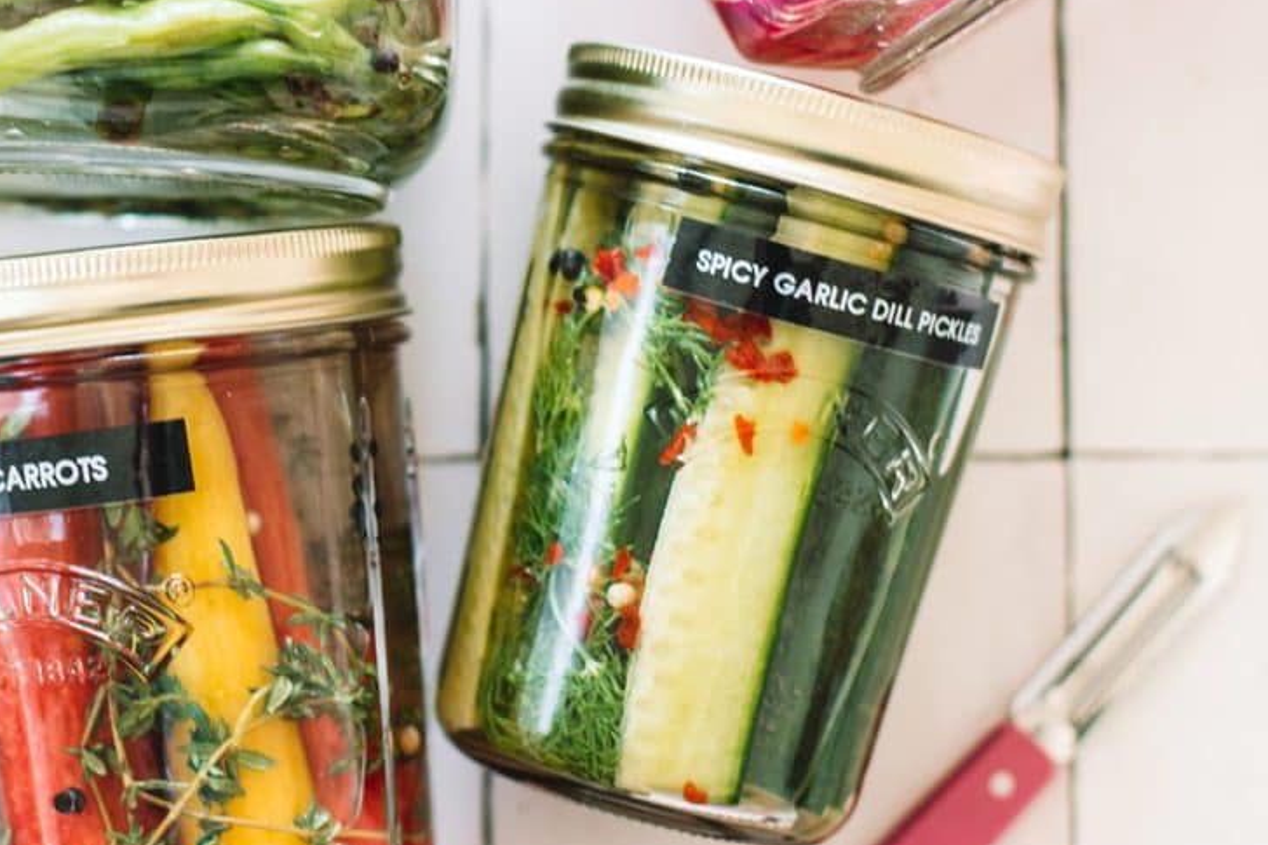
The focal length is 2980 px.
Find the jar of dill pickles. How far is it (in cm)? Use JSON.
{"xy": [728, 436], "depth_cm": 50.8}
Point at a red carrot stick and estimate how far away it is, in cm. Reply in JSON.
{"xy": [68, 821], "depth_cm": 50.1}
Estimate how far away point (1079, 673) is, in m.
0.600
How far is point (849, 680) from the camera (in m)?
0.524
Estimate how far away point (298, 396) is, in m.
0.511
